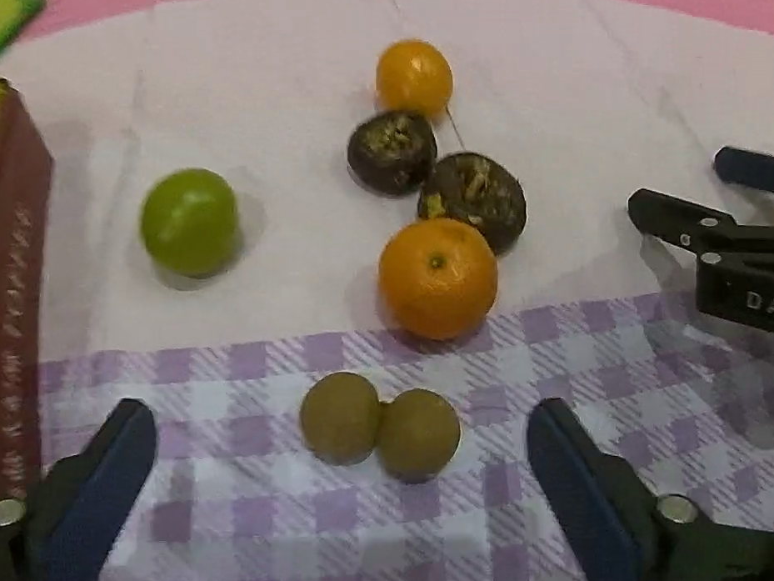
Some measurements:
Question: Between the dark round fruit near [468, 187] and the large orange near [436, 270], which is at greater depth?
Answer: The more distant is the dark round fruit.

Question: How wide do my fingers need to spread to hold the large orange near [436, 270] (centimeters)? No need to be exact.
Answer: 4 cm wide.

